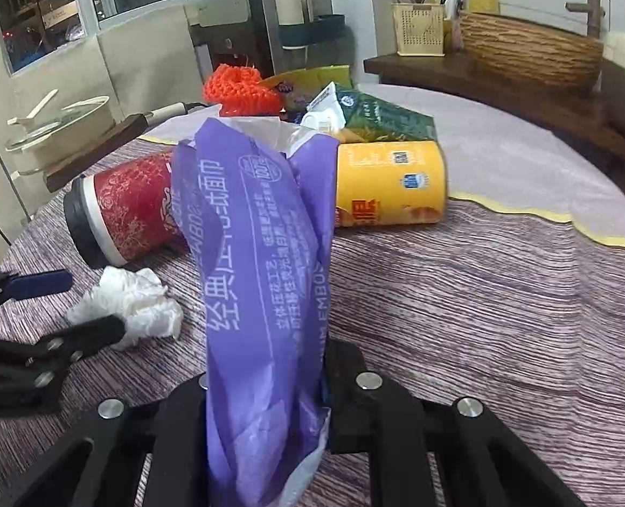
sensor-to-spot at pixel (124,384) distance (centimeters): 17.9
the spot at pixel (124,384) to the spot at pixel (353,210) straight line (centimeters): 19.9
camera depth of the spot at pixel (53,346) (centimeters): 12.0
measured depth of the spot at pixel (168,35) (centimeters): 80.8
